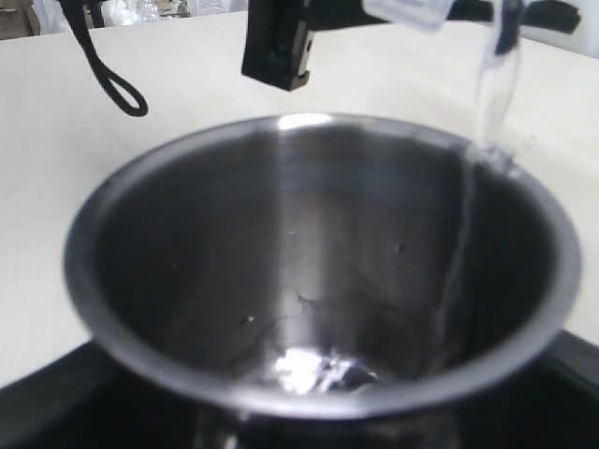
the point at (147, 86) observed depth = 14 in
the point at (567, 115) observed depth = 12 in
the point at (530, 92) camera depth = 13 in
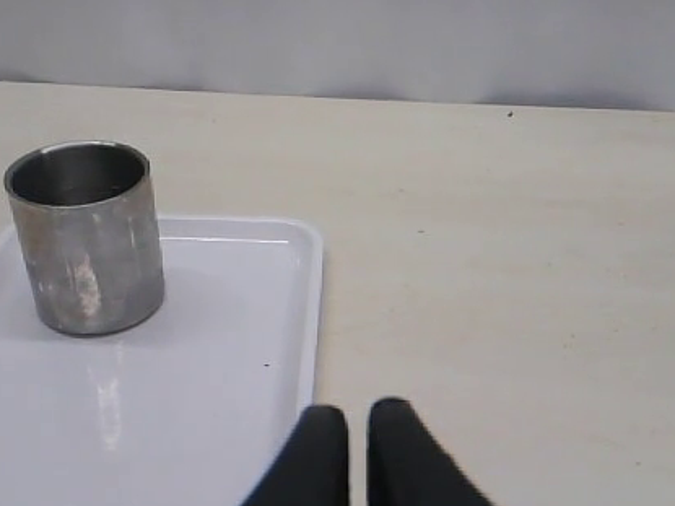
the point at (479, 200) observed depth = 23 in
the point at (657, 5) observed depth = 26 in
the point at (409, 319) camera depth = 18 in
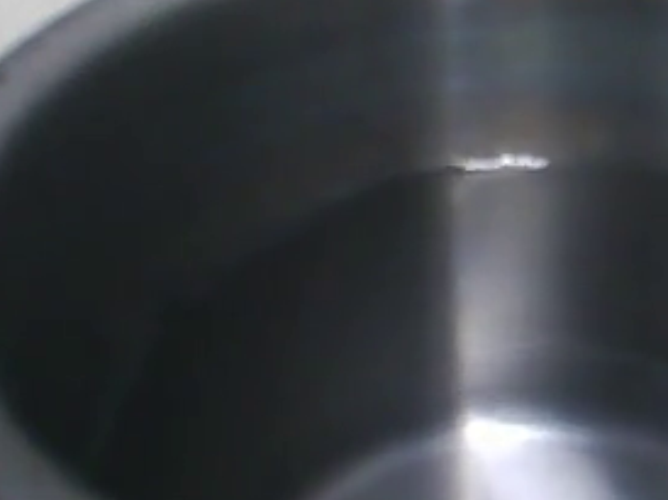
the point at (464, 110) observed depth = 5 in
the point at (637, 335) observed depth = 5 in
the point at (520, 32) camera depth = 5 in
